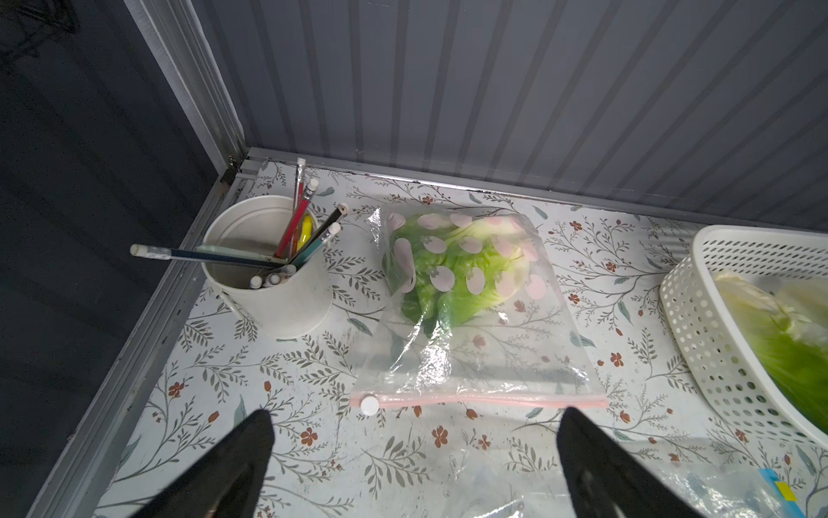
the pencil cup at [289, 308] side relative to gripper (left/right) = left
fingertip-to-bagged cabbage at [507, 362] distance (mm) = 272
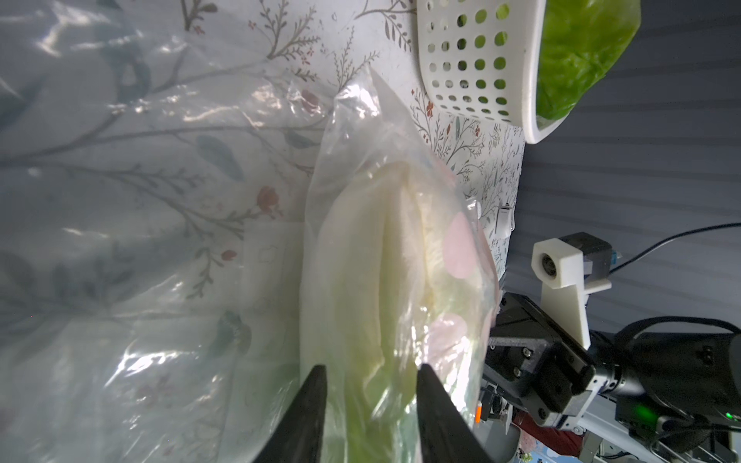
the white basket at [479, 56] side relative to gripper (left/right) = right
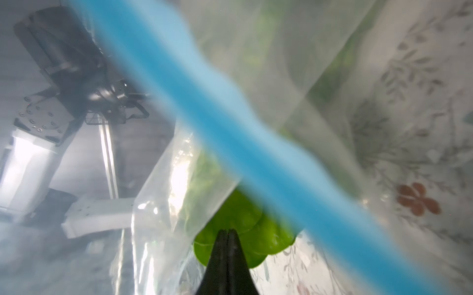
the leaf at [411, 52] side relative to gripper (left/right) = right
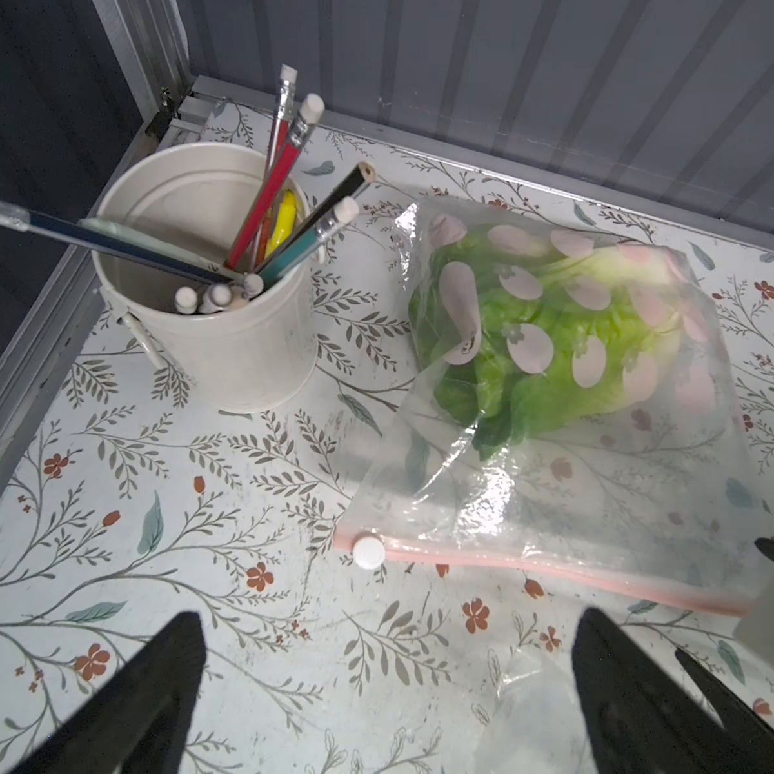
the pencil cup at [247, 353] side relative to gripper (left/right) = left
